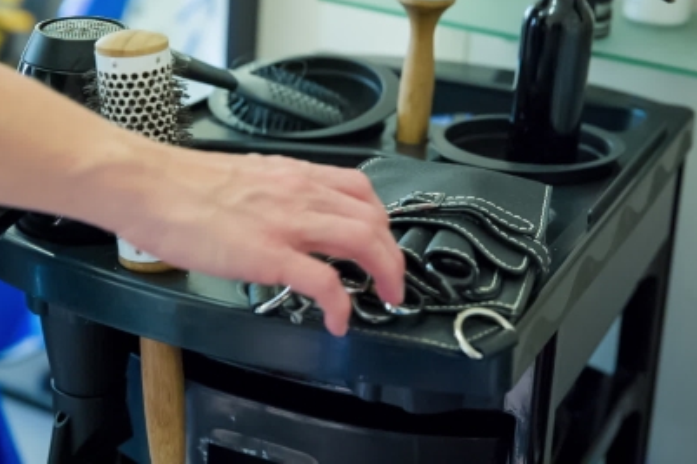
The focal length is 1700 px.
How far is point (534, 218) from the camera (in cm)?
97.3
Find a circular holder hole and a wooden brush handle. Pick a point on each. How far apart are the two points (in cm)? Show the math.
Circular holder hole: at (494, 152), depth: about 114.8 cm
Wooden brush handle: at (418, 70), depth: about 112.1 cm
Difference across the image: about 7.6 cm
Depth difference = 114.8 - 112.1 = 2.7 cm
Total distance = sqrt(difference across the image^2 + depth difference^2) = sqrt(7.6^2 + 2.7^2) = 8.1 cm
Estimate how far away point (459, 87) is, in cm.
125.7
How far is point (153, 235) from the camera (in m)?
0.84
